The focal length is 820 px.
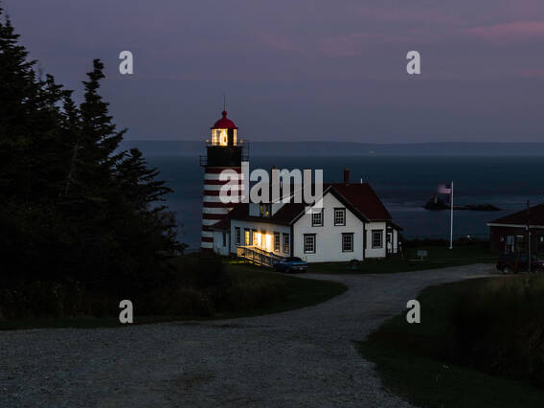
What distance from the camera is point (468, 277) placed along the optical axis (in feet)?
164

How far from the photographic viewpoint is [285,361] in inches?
777

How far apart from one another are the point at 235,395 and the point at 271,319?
49.8ft

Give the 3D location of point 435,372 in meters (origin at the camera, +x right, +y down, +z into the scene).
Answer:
(3.91, 4.04, 19.45)

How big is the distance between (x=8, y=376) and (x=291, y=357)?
268 inches

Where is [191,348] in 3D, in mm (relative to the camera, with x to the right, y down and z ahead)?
(-2133, 3808, 21408)

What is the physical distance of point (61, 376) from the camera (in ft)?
57.4

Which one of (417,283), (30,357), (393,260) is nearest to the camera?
(30,357)

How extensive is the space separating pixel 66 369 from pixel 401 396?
24.7ft

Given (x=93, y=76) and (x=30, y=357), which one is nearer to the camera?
(x=30, y=357)

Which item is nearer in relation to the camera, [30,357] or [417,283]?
[30,357]

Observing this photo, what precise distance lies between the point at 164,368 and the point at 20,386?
334cm

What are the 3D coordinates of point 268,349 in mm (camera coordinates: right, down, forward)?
(-90, 3831, 21394)

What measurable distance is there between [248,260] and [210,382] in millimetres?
53135

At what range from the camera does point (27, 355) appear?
65.1ft

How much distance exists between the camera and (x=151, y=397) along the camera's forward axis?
51.1ft

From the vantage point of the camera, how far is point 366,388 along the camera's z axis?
16924 millimetres

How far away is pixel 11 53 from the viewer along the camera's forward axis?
45.0 m

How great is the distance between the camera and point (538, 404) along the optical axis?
1623 cm

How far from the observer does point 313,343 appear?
23002mm

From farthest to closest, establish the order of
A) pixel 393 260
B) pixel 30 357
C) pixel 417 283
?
pixel 393 260 > pixel 417 283 > pixel 30 357

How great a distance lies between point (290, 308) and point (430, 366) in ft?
53.2
